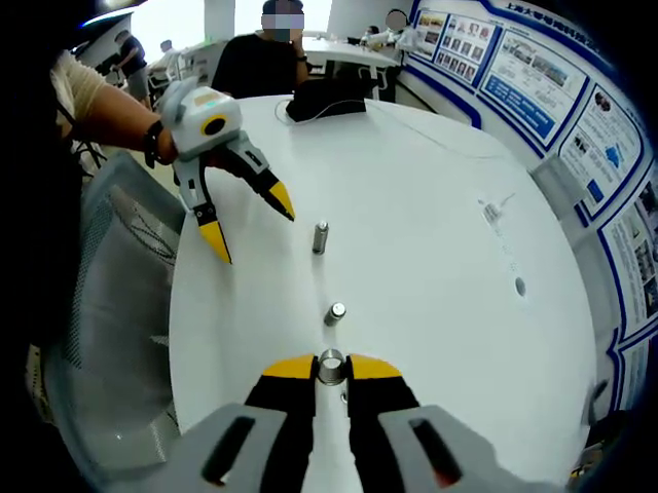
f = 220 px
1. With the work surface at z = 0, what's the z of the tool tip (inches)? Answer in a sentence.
The fingertips are 4.5in off the work surface.
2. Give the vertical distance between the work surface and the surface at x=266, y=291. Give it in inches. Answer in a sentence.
Measured up from the work surface, the surface at x=266, y=291 is at 0.0in.
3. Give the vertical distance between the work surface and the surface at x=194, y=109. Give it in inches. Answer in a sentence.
Measured up from the work surface, the surface at x=194, y=109 is at 7.2in.
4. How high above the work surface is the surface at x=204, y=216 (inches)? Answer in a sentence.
The surface at x=204, y=216 is 3.3in above the work surface.
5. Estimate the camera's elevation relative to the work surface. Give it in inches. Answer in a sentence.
The camera is 10.0in above the work surface.
